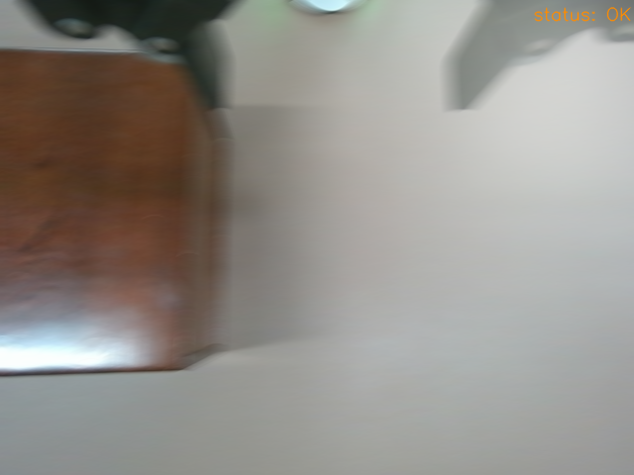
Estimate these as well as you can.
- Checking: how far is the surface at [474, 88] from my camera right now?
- 12.9 cm
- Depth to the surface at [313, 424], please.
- 55.6 cm
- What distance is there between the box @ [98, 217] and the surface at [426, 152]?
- 51.3 cm
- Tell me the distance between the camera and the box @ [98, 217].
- 38.5 cm
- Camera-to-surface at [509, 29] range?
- 9.7 cm
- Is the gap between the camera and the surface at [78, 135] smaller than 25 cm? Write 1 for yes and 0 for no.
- 0
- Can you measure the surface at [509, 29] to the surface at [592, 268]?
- 69.6 cm
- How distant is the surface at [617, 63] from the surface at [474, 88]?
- 84.9 cm
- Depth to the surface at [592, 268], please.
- 64.1 cm
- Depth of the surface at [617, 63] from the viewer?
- 73.3 cm
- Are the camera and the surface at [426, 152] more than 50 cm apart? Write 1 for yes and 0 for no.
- 1
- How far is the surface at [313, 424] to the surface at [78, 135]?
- 48.1 cm
